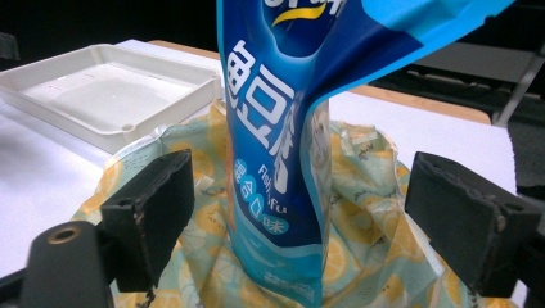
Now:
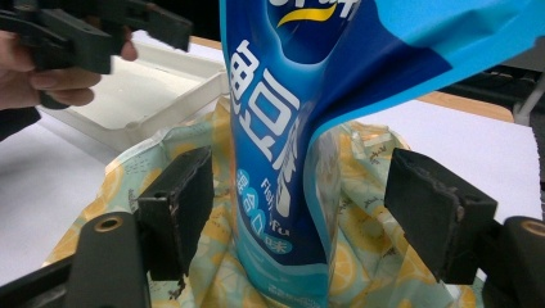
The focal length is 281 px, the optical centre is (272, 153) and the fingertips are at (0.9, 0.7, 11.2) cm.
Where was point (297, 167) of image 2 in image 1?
[294, 142]
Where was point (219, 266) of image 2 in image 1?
[216, 258]
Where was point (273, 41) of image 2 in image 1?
[268, 39]
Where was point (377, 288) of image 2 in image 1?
[368, 274]
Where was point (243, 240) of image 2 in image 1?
[240, 230]
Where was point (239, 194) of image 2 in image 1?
[237, 183]
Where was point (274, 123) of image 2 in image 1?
[270, 113]
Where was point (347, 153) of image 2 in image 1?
[337, 151]
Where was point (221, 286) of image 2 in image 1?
[219, 277]
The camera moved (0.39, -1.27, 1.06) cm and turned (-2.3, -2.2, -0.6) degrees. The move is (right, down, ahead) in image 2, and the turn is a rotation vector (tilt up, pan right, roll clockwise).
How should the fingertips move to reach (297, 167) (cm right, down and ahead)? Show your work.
Match in image 1: (294, 142)
Lens distortion: small
Corrected for the turn = (294, 142) rotated by (2.3, 2.2, 0.6) degrees = (305, 131)
Shift in y = 131 - 167 = -36 px
Pixels from centre = 131 - 153 = -22 px
Depth = (focal length * move down - pixels from centre * move ahead) / shift = (281 * (-1.27) - (-22) * 1.06) / (-36) = (-356.87 - (-23.32)) / (-36) = -333.55 / (-36) = 9.3 cm
Right of the camera = (x - centre x) * depth / focal length = (297 - 272) * 9.3 / 281 = 0.8 cm
Down from the camera = (y - centre y) * depth / focal length = (167 - 153) * 9.3 / 281 = 0.5 cm
Offset = (right, down, depth) - fingertips = (0.8, 0.5, 9.3) - (0.9, 0.7, 11.2) = (-0.1, -0.2, -1.9) cm
Between the fingers? yes
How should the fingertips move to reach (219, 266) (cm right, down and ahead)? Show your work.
Match in image 1: (216, 258)
Lens distortion: small
Corrected for the turn = (216, 258) rotated by (2.3, 2.2, 0.6) degrees = (227, 244)
Shift in y = 244 - 266 = -22 px
Pixels from centre = 244 - 153 = 91 px
Depth = (focal length * move down - pixels from centre * move ahead) / shift = (281 * (-1.27) - 91 * 1.06) / (-22) = (-356.87 - 96.46) / (-22) = -453.33 / (-22) = 20.6 cm
Right of the camera = (x - centre x) * depth / focal length = (219 - 272) * 20.6 / 281 = -3.9 cm
Down from the camera = (y - centre y) * depth / focal length = (266 - 153) * 20.6 / 281 = 8.3 cm
Offset = (right, down, depth) - fingertips = (-3.9, 8.3, 20.6) - (0.9, 0.7, 11.2) = (-4.8, 7.6, 9.4) cm
Between the fingers? no
